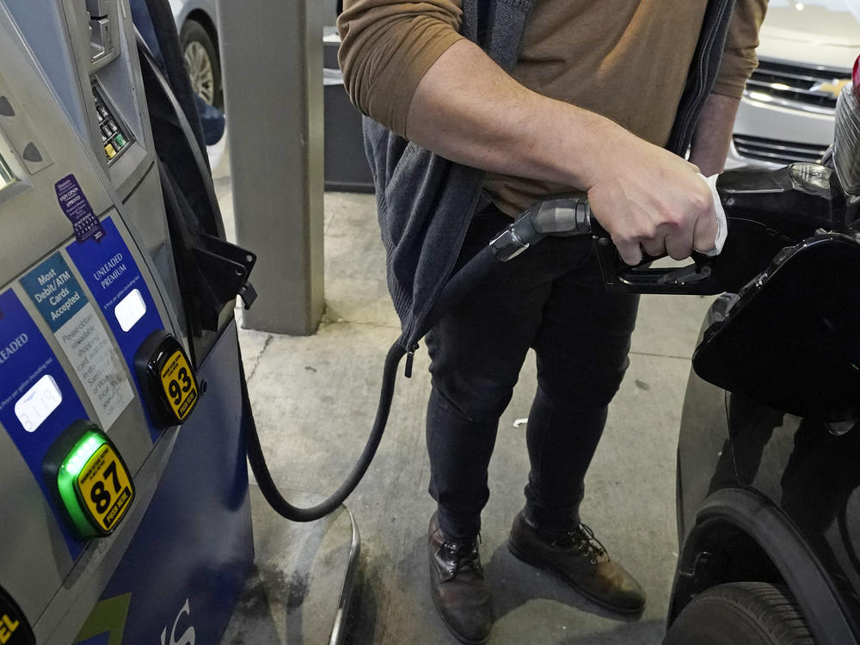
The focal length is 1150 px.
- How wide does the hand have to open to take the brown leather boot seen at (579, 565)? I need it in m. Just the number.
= 0.09
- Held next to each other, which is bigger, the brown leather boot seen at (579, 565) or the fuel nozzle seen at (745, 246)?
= fuel nozzle
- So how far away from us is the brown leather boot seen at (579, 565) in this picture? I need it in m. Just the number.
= 2.10
